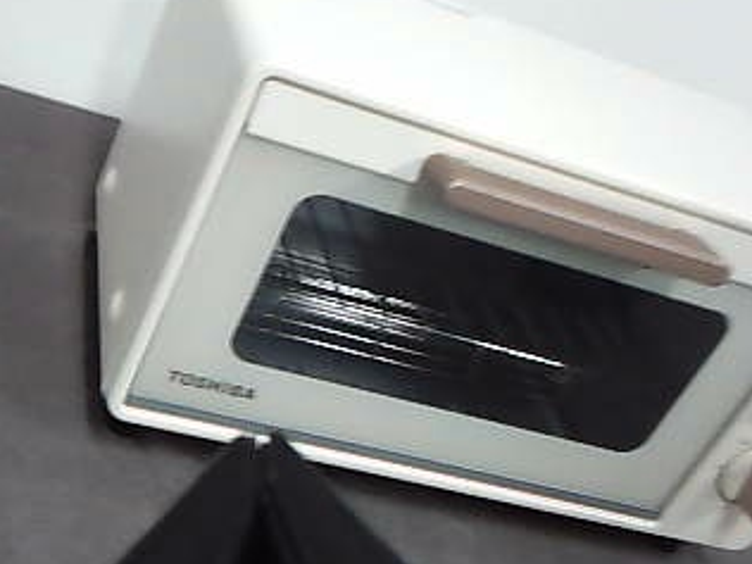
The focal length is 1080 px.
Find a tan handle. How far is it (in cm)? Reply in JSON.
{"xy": [474, 191], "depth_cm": 39.8}
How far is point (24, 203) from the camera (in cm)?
64.1
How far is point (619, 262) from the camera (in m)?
0.46
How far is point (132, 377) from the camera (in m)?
0.47
